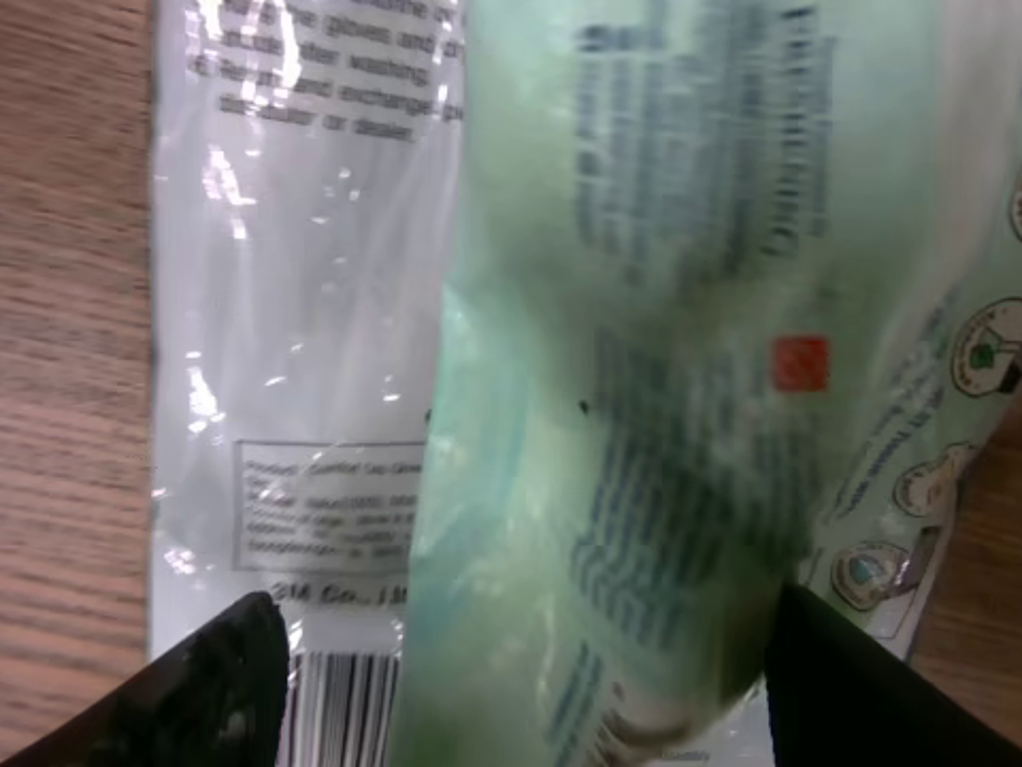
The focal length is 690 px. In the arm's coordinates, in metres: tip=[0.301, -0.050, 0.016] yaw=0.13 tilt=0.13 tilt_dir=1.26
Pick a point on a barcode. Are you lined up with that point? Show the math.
Barcode: at (335, 736)
Spot straight below the gripper: (515, 517)
Offset right in the picture ≈ -0.032 m
Offset up in the picture ≈ -0.037 m
Picture right, in the arm's axes = (cos(yaw), sin(yaw)) = (cos(0.13), sin(0.13)) = (0.992, 0.130)
Picture up, in the arm's axes = (-sin(yaw), cos(yaw)) = (-0.130, 0.992)
Move = offset right * picture right + offset up * picture up = -0.032 * (0.992, 0.130) + (-0.037) * (-0.130, 0.992) = (-0.027, -0.041) m
New position = tip + move = (0.301, -0.050) + (-0.027, -0.041) = (0.274, -0.091) m
Length of the move = sqrt((-0.027)^2 + (-0.041)^2) = 0.049 m
Lined up (within 0.02 m)? 0.049 >= 0.02, so no
